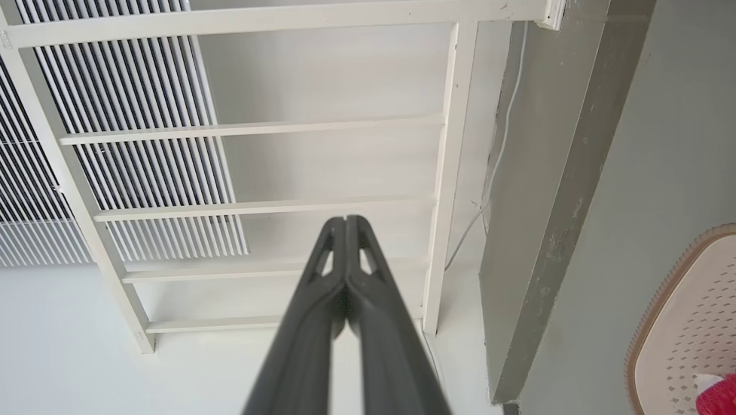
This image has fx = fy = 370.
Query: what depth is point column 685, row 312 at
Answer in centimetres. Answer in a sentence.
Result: From where the picture was taken, point column 685, row 312 is about 43.7 cm away.
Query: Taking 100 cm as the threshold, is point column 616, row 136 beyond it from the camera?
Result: no
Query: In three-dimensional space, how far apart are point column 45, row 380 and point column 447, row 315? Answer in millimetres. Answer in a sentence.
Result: The estimated distance from point column 447, row 315 to point column 45, row 380 is 1254 mm.
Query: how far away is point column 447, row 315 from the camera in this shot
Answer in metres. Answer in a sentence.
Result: Point column 447, row 315 lies at roughly 1.157 m from the camera.
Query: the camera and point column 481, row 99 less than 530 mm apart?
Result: no
